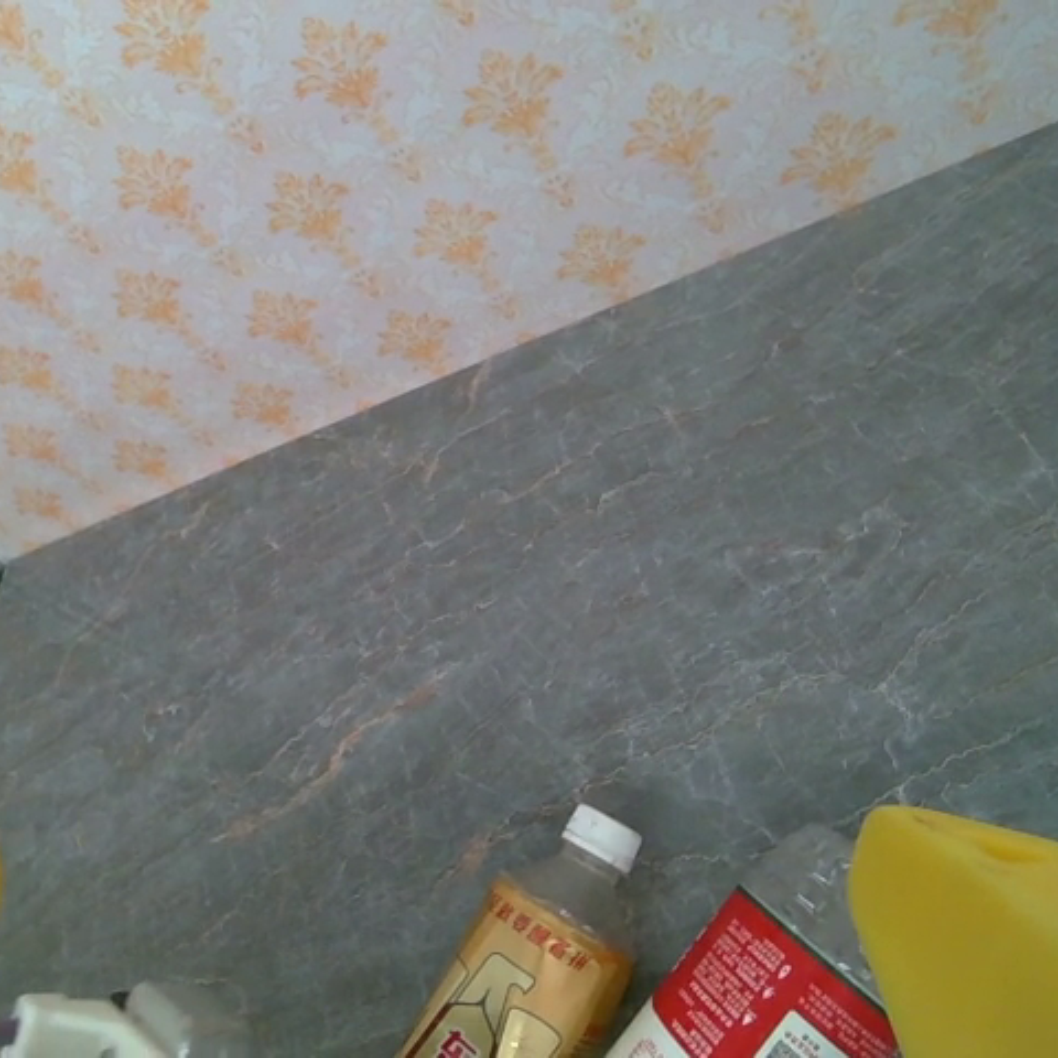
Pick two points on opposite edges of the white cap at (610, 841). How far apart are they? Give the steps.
Actual span ~ 2.8 cm
Endpoints: (572, 819), (633, 854)
Span in the image = sqrt((633 - 572)**2 + (854 - 819)**2) = 70 px
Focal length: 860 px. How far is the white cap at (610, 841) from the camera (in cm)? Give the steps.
Depth = focal length * actual span / span in the image = 860 * 2.8 / 70 = 34.4 cm
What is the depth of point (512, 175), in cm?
50.8
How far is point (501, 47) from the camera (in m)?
0.449
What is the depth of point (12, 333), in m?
0.638
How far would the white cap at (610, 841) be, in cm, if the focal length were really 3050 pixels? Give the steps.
Depth = focal length * actual span / span in the image = 3050 * 2.8 / 70 = 122.0 cm
